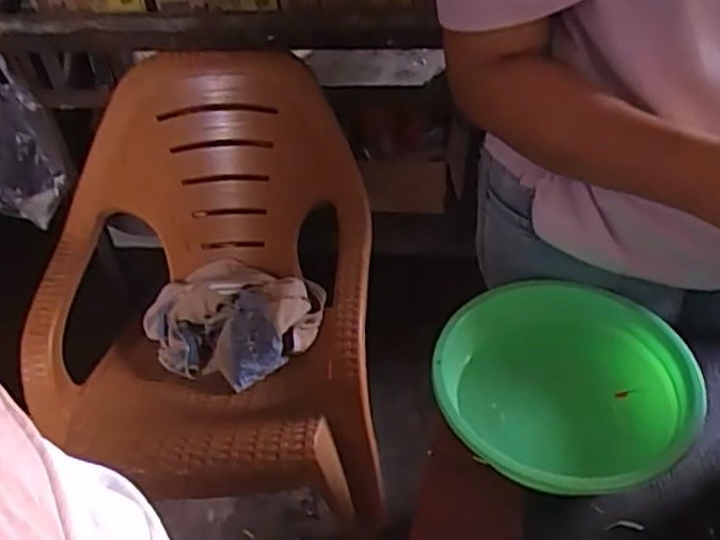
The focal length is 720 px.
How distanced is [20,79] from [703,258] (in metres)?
1.30

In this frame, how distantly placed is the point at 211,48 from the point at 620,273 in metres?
0.89

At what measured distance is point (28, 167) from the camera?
1.52 metres

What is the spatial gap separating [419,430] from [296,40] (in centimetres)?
78.0

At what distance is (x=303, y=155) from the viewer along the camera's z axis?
4.448 feet

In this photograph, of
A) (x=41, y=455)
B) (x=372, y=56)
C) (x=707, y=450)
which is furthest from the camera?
(x=372, y=56)

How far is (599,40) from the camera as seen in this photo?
0.60 metres

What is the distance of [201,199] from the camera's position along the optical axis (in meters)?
1.42

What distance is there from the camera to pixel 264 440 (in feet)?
3.79

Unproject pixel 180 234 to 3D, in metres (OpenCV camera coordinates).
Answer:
(-0.353, -0.069, 1.421)

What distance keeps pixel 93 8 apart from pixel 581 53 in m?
1.07

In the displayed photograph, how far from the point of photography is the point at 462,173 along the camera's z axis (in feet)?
4.72

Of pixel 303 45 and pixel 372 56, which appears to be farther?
pixel 372 56

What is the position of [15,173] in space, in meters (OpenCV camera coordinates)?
(-0.725, -0.204, 1.529)

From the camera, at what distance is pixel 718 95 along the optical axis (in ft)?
1.82

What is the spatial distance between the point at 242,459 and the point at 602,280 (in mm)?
653

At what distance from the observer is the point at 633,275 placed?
705 mm

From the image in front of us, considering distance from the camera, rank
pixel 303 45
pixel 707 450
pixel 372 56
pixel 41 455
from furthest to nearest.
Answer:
pixel 372 56, pixel 303 45, pixel 707 450, pixel 41 455

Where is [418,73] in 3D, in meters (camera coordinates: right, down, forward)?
(0.195, -0.654, 2.382)

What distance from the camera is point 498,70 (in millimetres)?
580

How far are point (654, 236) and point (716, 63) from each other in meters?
0.18

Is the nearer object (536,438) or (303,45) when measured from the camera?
(536,438)

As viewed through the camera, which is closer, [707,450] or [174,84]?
[707,450]
